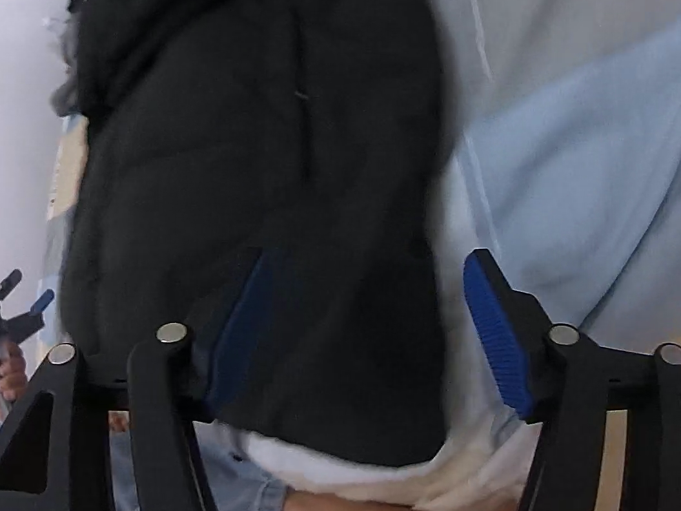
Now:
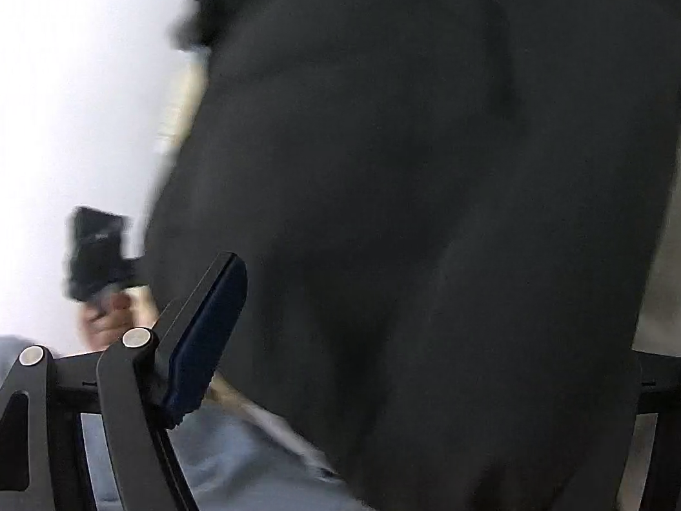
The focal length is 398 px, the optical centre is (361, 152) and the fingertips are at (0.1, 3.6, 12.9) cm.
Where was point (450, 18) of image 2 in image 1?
[273, 116]
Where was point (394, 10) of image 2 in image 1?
[236, 110]
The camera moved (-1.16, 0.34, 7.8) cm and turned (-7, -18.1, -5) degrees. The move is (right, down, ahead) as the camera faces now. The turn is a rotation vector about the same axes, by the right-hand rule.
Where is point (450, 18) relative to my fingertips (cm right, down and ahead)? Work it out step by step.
In image 1: (273, 116)
Lens distortion: too large to triangulate
Depth ≈ 14.9 cm
Right of the camera ≈ 3.5 cm
Down from the camera ≈ -5.3 cm
From the fingertips = (right, down, depth) - fingertips = (3.5, -5.3, 14.9) - (0.1, 3.6, 12.9) = (3.4, -8.9, 2.0) cm
Between the fingers? no
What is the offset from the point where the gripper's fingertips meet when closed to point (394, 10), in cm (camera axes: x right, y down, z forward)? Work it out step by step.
In image 1: (236, 110)
Lens distortion: too large to triangulate
Depth ≈ 16.7 cm
Right of the camera ≈ 1.4 cm
Down from the camera ≈ -6.3 cm
From the fingertips = (right, down, depth) - fingertips = (1.4, -6.3, 16.7) - (0.1, 3.6, 12.9) = (1.3, -9.9, 3.8) cm
Between the fingers? no
